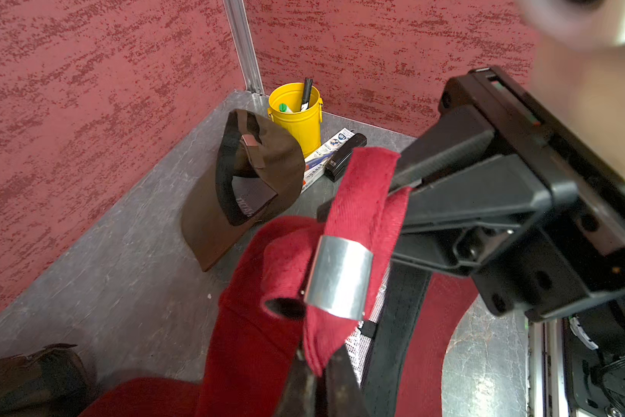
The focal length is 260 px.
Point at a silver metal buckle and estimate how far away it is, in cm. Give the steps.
Position in the image: (339, 281)
Edge pixels: (313, 270), (368, 284)
Size in the image = √((368 - 313)² + (284 - 270)²) = 57 px
Actual size ≈ 1.7 cm
Depth = focal length × actual size / size in the image = 260 × 1.7 / 57 = 7.8 cm
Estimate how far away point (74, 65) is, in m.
0.383
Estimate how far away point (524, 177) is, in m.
0.088
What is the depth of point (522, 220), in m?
0.092
